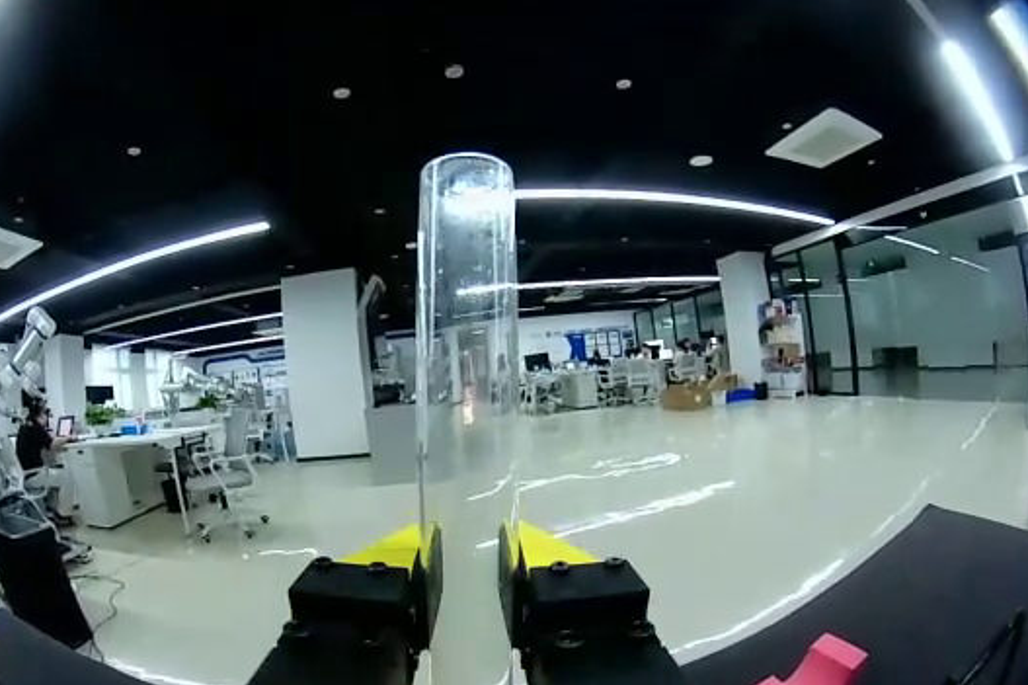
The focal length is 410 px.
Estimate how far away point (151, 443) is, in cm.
231.6
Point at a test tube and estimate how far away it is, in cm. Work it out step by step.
Pixel: (465, 239)
Endpoints: (420, 496), (515, 496)
Apparent size = 515 − 420 = 95 px
True size ≈ 2.2 cm
Depth = focal length × true size / apparent size = 410 × 2.2 / 95 = 9.5 cm
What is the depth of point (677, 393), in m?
5.83
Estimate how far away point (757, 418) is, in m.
4.24
